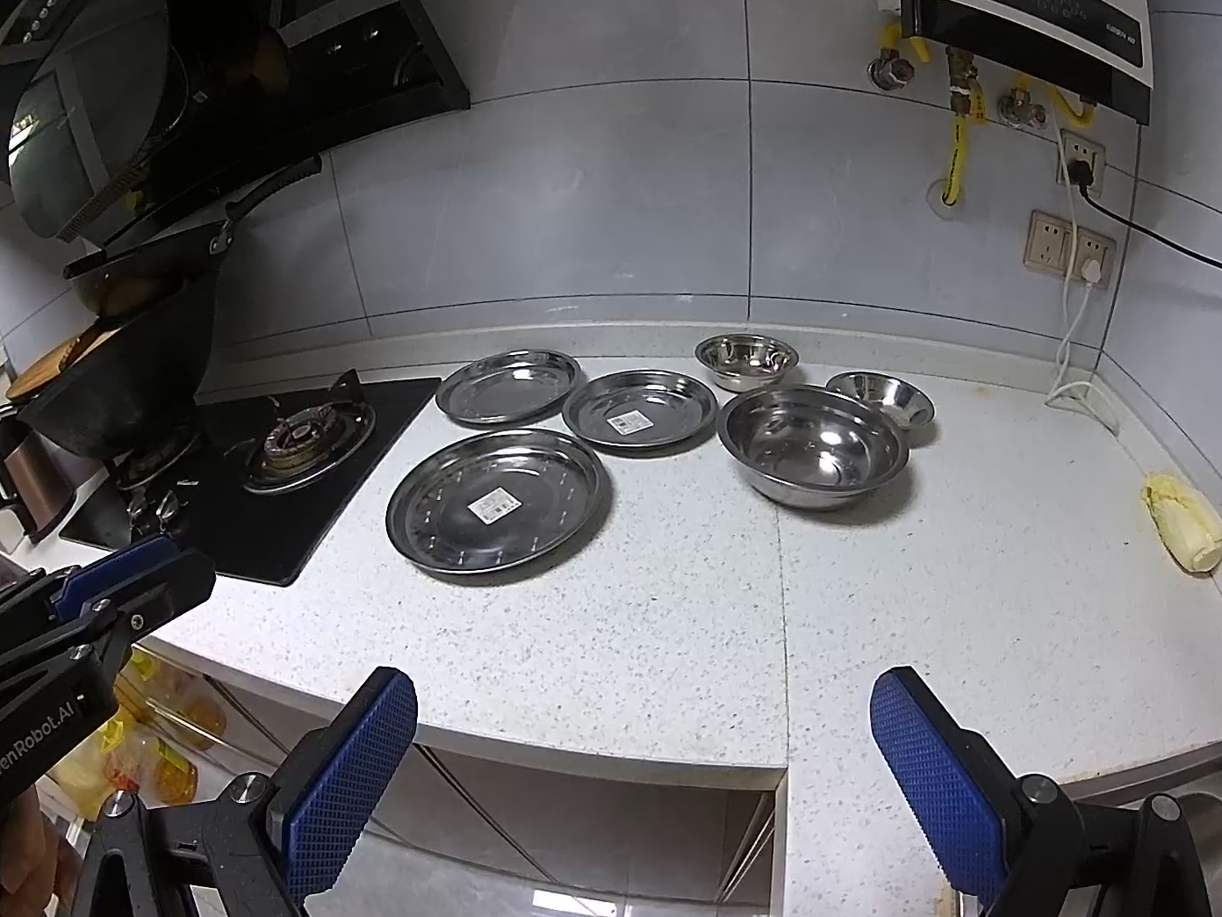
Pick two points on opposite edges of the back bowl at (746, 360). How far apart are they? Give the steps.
Real span ≈ 11.6 cm
Edge pixels: (700, 363), (798, 363)
Span in the image = 798 - 700 = 98 px
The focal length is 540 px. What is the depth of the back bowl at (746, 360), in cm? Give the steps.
Depth = focal length × real span / span in the image = 540 × 11.6 / 98 = 63.9 cm
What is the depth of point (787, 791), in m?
0.27
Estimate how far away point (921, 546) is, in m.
0.41
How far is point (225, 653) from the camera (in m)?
0.35
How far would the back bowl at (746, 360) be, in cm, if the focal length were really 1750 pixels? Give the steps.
Depth = focal length × real span / span in the image = 1750 × 11.6 / 98 = 207.1 cm
